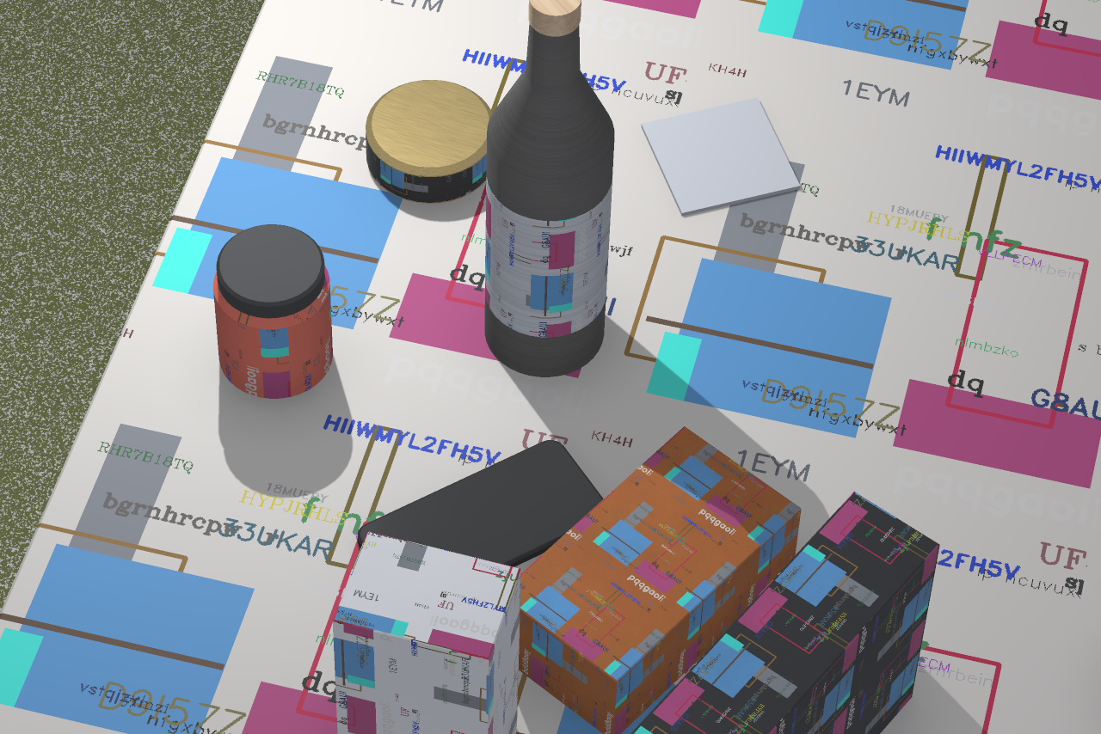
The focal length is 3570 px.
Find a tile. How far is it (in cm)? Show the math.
Pixel: (720, 156)
Edge pixels: (661, 170), (779, 142)
Size in the image = √((779 - 661)² + (170 - 142)²) = 121 px
Physical size ≈ 8.2 cm
Depth = focal length · physical size / size in the image = 3570 · 8.2 / 121 = 241.9 cm
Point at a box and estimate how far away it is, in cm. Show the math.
Pixel: (650, 580)
Edge pixels: (540, 686), (752, 474)
Size in the image = √((752 - 540)² + (686 - 474)²) = 300 px
Physical size ≈ 17.8 cm
Depth = focal length · physical size / size in the image = 3570 · 17.8 / 300 = 211.8 cm
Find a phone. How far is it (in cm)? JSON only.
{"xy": [499, 508], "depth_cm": 216.7}
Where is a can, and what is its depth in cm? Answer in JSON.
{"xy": [428, 141], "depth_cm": 231.7}
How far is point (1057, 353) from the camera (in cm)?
226.3
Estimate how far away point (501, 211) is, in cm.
213.7
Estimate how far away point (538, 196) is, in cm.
210.8
